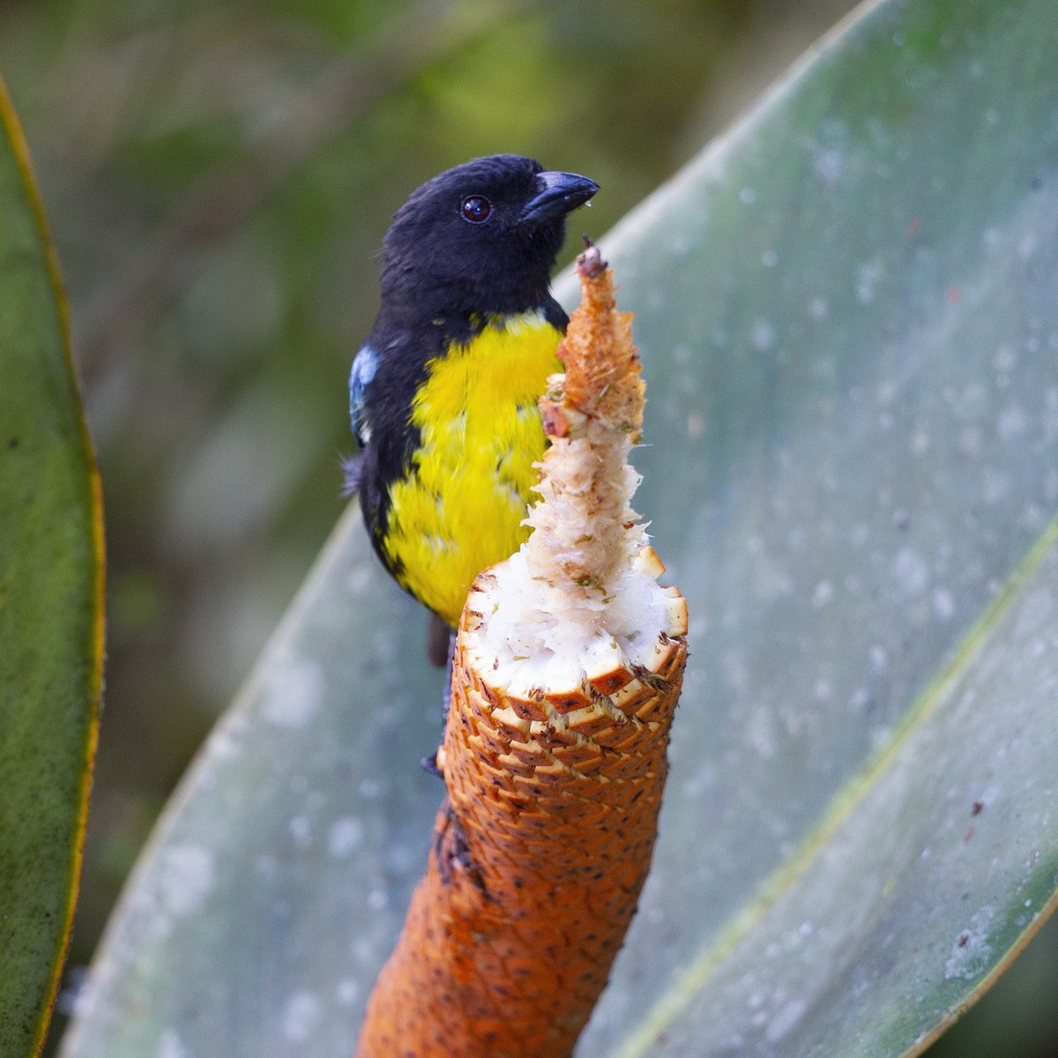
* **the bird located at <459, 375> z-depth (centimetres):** 37.2
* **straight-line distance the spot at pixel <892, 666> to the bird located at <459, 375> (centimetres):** 9.3
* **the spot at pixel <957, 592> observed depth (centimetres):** 35.2
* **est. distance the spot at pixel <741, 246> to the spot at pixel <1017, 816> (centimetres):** 13.8
